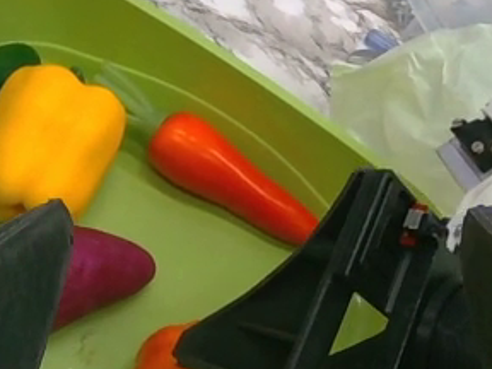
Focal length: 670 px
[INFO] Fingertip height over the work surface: 26.0 centimeters.
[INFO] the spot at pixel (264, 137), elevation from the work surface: 4.5 centimeters.
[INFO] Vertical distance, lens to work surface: 38.5 centimeters.
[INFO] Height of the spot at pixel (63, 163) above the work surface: 6.6 centimeters.
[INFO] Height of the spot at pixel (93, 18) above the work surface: 5.8 centimeters.
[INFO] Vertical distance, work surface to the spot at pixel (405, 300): 16.8 centimeters.
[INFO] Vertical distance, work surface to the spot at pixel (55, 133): 7.2 centimeters.
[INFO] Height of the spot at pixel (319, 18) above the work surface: 0.0 centimeters.
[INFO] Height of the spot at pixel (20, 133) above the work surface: 7.1 centimeters.
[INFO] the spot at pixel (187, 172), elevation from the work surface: 2.9 centimeters.
